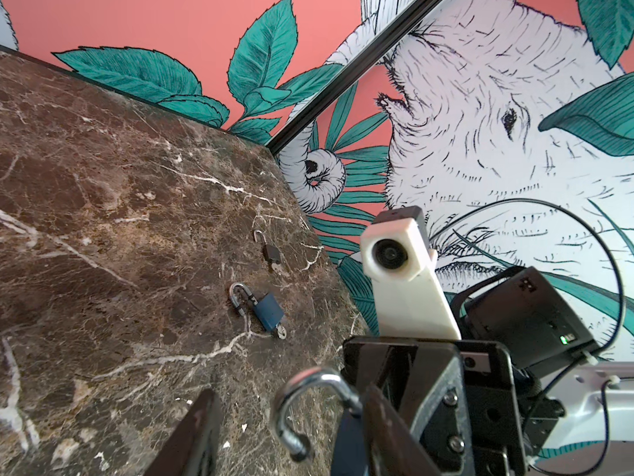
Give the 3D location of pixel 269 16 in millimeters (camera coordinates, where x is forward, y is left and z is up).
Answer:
(510, 85, 365)

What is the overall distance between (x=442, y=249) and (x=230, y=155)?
52.7 cm

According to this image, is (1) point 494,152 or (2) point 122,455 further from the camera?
(1) point 494,152

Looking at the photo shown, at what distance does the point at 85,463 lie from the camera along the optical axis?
0.625 feet

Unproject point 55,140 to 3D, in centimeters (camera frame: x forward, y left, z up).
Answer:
(28.7, 27.7, 9.7)

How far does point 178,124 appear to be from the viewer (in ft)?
1.611

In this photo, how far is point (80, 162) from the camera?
30.0 cm

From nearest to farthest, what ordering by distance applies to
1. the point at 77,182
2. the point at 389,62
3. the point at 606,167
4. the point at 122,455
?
the point at 122,455, the point at 77,182, the point at 606,167, the point at 389,62

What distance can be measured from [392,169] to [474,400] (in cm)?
64.4

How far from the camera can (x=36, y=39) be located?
0.328 m

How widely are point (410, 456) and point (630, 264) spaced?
78.7 centimetres

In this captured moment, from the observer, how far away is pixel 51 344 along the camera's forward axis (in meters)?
0.205

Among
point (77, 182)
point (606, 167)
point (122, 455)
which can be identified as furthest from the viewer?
point (606, 167)

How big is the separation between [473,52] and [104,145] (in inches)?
29.48

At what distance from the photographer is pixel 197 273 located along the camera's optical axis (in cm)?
36.1

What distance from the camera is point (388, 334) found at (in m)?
0.218

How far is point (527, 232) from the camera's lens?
66.9 cm

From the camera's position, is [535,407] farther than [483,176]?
No

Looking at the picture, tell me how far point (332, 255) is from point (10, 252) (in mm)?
684

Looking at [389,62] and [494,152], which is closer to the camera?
[494,152]

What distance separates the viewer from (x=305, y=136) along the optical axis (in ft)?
2.758

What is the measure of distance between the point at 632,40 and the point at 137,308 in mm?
904

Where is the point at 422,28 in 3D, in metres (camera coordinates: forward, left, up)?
(0.716, -0.245, 0.463)
